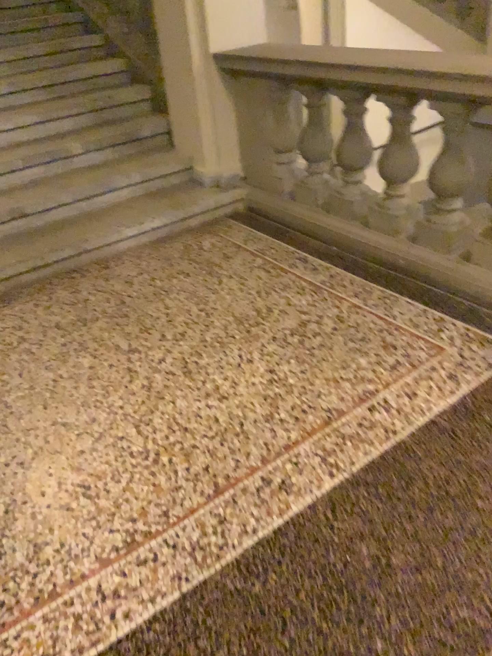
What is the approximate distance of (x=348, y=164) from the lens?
2.58 m

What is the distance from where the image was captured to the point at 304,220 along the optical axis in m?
2.94

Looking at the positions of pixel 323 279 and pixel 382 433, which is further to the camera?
pixel 323 279

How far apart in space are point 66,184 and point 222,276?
118 centimetres

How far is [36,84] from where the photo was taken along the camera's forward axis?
3.66m

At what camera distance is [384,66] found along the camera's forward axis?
84.2 inches

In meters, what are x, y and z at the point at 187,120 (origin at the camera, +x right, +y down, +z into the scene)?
(-0.35, -1.22, 3.31)

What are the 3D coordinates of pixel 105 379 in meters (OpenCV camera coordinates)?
(-0.52, 0.22, 2.04)

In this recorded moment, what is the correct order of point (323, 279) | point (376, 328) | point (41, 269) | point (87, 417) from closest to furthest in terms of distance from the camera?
point (87, 417)
point (376, 328)
point (323, 279)
point (41, 269)

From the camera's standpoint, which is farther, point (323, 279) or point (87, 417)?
point (323, 279)

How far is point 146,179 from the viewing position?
325cm

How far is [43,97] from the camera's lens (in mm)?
3584

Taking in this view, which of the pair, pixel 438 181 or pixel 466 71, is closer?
pixel 466 71

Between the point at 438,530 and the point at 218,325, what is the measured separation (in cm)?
119

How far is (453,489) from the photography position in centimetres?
149

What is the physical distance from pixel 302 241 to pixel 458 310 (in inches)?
38.9

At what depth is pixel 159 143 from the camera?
3.56m

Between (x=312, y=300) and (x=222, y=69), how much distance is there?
145cm

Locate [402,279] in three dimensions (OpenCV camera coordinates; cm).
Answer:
(70, -19, 244)

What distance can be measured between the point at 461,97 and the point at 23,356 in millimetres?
1933

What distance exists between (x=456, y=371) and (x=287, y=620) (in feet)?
3.44

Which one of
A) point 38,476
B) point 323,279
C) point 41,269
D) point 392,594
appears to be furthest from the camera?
point 41,269

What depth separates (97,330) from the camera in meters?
2.33
